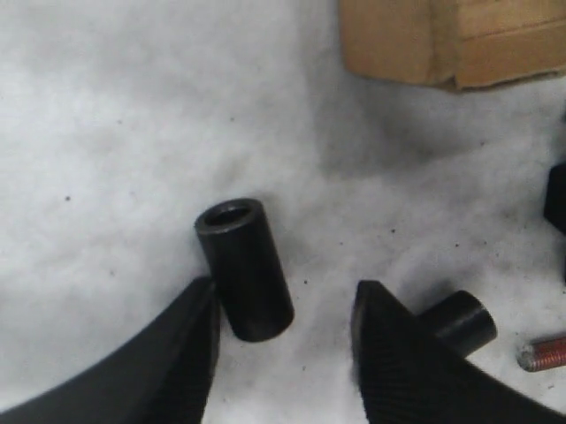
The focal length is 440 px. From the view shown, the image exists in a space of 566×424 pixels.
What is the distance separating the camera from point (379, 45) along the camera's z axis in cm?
8.9

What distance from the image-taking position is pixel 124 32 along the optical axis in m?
0.093

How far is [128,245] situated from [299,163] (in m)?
0.047

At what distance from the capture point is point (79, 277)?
106 millimetres

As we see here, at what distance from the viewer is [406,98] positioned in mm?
118

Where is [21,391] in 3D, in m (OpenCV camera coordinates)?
(-0.066, 0.050, 0.111)

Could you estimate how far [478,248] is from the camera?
0.142 metres

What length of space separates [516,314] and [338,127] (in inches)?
3.98

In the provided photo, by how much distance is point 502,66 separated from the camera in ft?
0.274

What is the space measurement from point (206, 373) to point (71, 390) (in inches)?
1.77

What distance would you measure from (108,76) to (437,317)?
0.114 meters

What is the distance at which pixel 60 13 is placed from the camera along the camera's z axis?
0.089 metres

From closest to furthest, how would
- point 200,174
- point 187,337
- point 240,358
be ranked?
point 187,337 → point 200,174 → point 240,358

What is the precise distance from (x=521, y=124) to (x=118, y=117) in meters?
0.114

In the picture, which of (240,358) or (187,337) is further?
(240,358)

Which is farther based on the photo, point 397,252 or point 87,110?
point 397,252

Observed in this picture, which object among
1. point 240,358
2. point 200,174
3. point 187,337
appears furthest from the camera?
point 240,358

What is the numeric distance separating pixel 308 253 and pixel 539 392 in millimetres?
125

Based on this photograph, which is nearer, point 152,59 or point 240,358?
point 152,59

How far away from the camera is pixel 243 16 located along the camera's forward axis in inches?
3.91

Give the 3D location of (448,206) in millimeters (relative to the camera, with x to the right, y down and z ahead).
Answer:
(50, 4, 134)

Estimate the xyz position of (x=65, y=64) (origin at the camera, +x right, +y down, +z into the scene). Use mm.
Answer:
(-45, -27, 92)

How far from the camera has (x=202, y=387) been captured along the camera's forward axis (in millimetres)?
103
